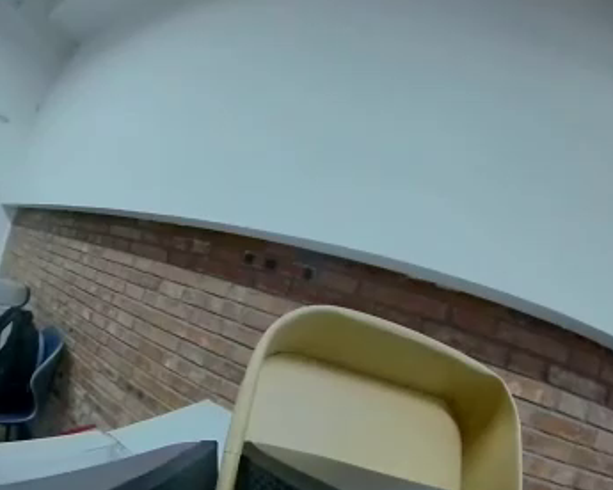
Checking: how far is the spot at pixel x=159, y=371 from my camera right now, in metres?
0.773
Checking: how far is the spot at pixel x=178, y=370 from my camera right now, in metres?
0.763
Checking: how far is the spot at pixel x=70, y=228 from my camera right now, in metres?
1.169
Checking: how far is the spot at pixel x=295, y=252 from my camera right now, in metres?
0.831
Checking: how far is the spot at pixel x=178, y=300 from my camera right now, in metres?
0.855
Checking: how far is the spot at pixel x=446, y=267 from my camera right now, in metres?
0.602
